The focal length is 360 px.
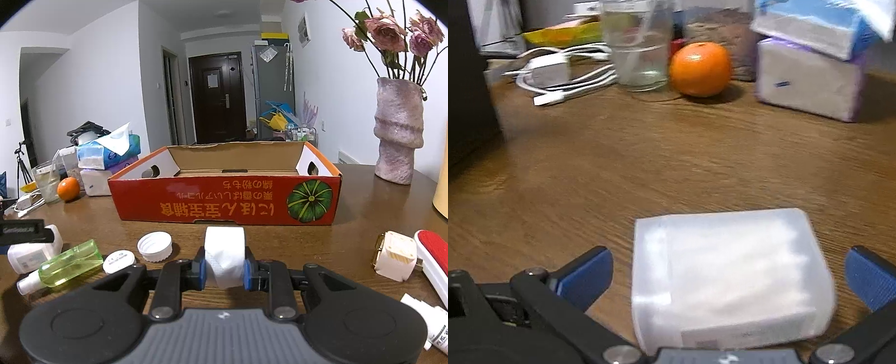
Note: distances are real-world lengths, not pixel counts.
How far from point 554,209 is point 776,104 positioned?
22.9cm

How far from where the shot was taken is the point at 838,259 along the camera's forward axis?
191mm

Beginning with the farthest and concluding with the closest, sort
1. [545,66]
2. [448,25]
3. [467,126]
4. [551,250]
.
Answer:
1. [545,66]
2. [467,126]
3. [448,25]
4. [551,250]

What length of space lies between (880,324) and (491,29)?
2.672 m

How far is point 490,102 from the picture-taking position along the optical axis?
33.0 centimetres

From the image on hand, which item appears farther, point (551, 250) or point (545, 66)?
point (545, 66)

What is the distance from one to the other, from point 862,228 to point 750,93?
0.690 ft

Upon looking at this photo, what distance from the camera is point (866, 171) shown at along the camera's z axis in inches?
9.93

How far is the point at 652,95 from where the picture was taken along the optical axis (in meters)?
0.385

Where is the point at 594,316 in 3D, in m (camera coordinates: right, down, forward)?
(-0.041, 0.069, 0.178)

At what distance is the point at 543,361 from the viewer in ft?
0.192

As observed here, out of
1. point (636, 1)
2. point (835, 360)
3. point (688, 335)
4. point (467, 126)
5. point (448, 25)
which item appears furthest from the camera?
point (636, 1)

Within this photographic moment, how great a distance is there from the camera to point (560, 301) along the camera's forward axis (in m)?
0.085

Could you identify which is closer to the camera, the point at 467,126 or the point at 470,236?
the point at 470,236

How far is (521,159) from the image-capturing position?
30.6 centimetres

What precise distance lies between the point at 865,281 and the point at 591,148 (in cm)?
24.9

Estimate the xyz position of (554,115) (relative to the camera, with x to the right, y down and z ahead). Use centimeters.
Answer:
(-12.6, -6.9, 37.1)

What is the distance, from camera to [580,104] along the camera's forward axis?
38.4 cm

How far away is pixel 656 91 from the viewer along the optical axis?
1.303 ft

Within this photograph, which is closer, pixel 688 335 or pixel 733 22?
pixel 688 335

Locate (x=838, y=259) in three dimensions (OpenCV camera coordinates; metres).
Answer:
(0.093, 0.046, 0.191)

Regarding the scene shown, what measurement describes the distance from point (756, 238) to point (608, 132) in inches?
8.25

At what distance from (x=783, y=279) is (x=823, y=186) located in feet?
0.414
